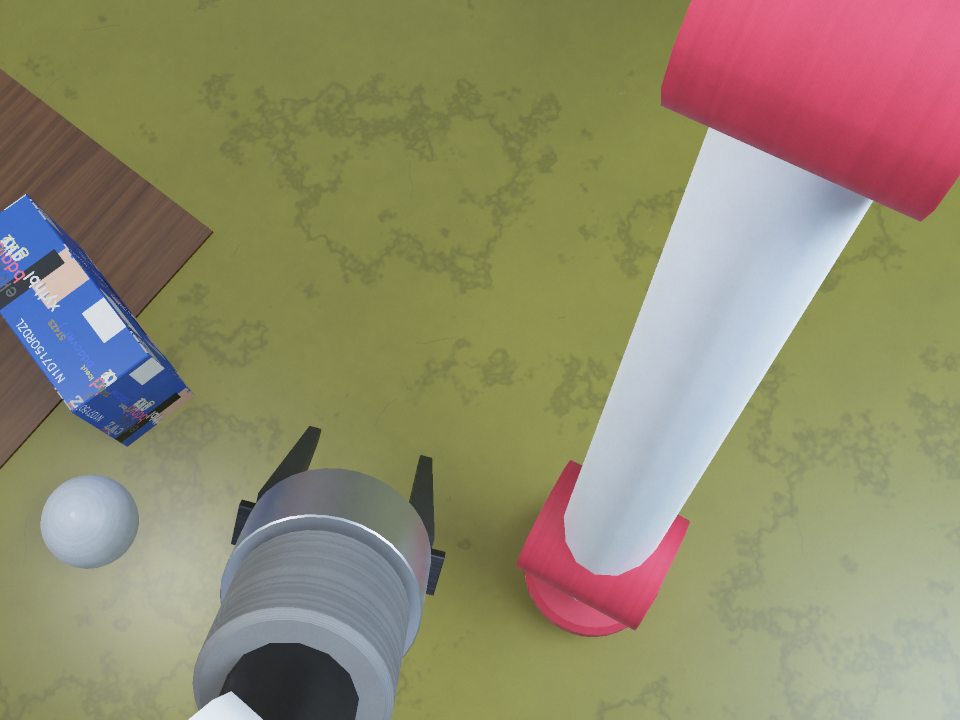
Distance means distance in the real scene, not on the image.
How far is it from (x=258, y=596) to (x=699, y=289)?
0.19 metres

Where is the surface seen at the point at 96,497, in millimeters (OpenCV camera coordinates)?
(-227, 81, 679)

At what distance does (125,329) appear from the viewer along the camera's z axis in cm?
66.1

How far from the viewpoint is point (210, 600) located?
711 mm

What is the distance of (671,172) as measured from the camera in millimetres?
778

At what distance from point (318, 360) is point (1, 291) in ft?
0.64

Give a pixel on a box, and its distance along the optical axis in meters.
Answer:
(81,329), 0.662 meters

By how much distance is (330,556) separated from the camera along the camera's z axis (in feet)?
1.40

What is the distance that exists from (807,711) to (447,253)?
0.36m

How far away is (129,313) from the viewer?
29.20 inches

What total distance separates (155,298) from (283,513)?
363mm

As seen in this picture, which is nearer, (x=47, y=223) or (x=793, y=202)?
(x=793, y=202)

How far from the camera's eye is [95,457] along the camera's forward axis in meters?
0.74

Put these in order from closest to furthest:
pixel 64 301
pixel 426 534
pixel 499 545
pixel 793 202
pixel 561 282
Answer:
1. pixel 793 202
2. pixel 426 534
3. pixel 64 301
4. pixel 499 545
5. pixel 561 282

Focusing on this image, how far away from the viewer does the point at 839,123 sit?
250mm

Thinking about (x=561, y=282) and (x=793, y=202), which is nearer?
(x=793, y=202)

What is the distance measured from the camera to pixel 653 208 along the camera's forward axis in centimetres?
77.2

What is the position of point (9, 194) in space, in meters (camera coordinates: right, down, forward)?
(-0.325, -0.114, 0.792)
